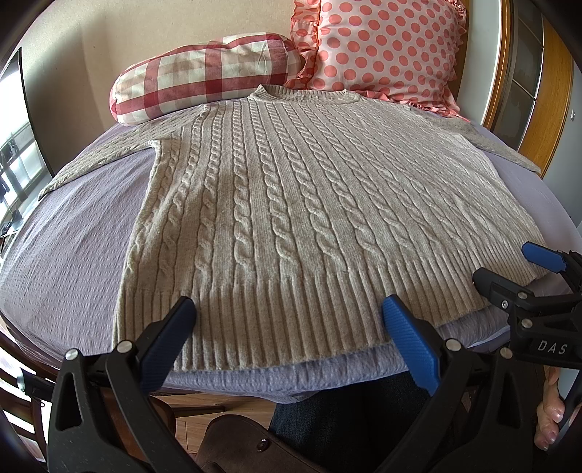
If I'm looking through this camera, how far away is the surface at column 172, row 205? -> Approximately 6.4in.
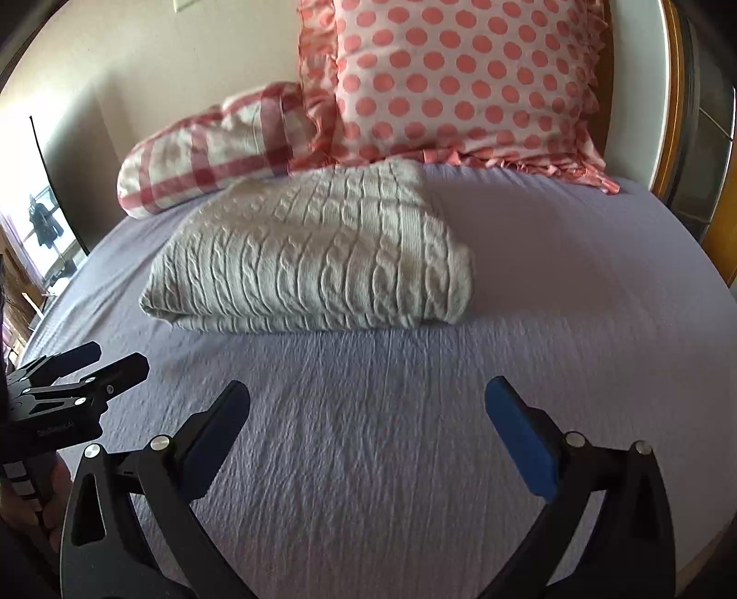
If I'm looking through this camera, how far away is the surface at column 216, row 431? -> Approximately 3.0in.
